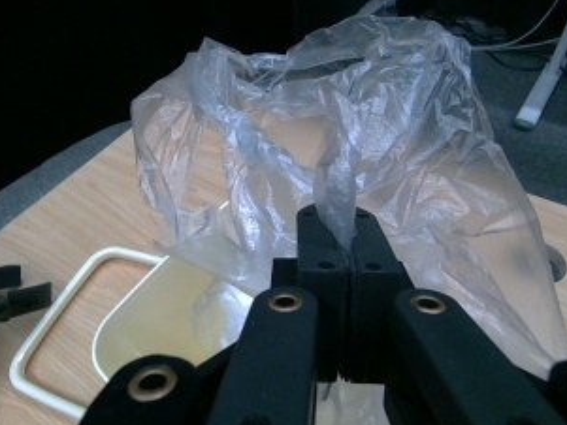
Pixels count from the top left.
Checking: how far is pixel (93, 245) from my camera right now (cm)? Around 47.5 cm.
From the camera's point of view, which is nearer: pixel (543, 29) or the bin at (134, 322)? The bin at (134, 322) is nearer the lens.
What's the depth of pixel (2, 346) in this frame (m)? The depth is 0.406 m.
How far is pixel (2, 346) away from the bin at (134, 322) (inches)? About 9.2 in, straight-line.
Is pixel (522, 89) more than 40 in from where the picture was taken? Yes
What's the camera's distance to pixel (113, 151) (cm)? 57.9 cm.
